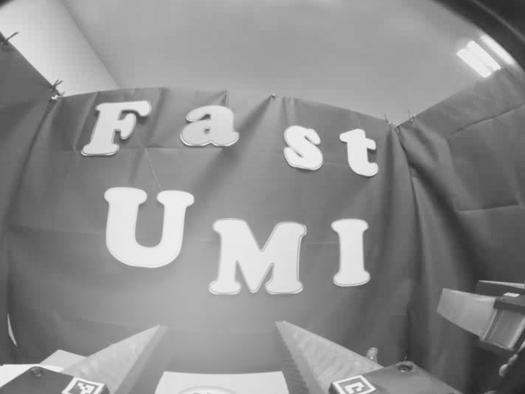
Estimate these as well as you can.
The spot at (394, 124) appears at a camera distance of 93.5 centimeters.
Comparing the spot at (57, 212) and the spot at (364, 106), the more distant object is the spot at (364, 106).
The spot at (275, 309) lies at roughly 77.8 centimeters from the camera.
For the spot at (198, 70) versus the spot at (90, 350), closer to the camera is the spot at (90, 350).
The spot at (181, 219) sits 82.0 centimeters from the camera.
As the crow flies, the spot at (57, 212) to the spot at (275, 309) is 98.1 centimeters.
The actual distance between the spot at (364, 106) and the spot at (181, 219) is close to 262.5 centimeters.
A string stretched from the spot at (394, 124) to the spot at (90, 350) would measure 173.4 centimeters.
